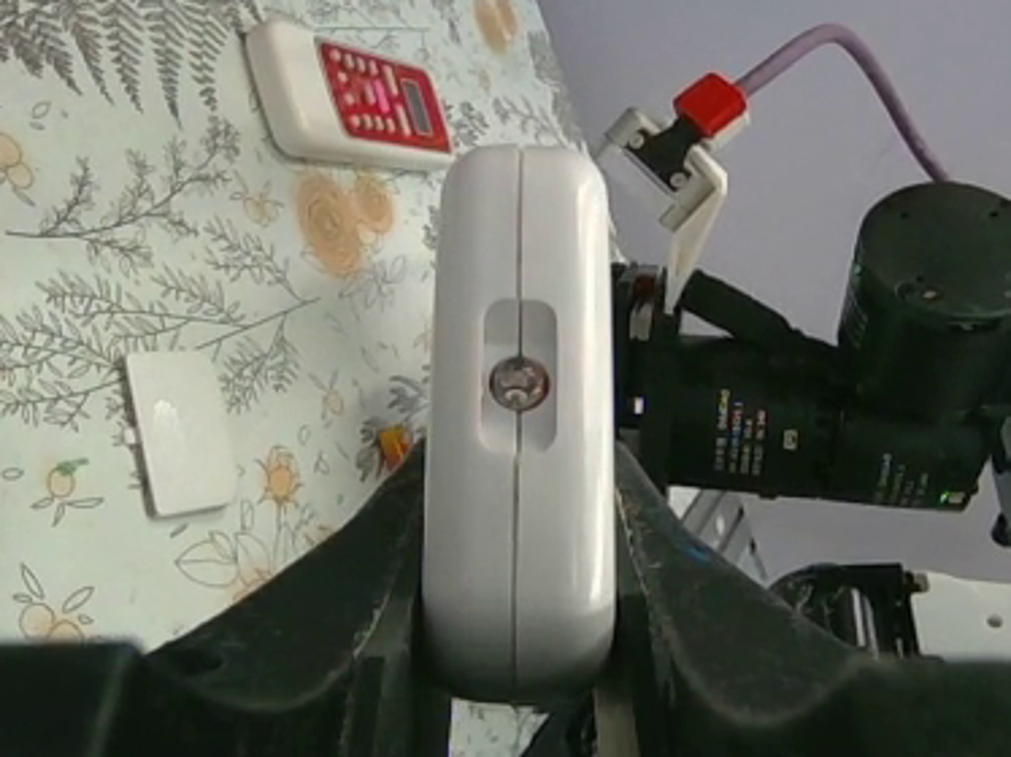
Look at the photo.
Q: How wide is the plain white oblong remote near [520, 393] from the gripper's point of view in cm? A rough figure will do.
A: The real width of the plain white oblong remote near [520, 393] is roughly 2 cm.
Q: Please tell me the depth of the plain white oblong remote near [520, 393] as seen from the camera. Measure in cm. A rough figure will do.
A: The plain white oblong remote near [520, 393] has a depth from the camera of 10 cm.
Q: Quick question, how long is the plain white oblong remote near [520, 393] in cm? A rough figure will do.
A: Along its longest axis, the plain white oblong remote near [520, 393] measures 5 cm.
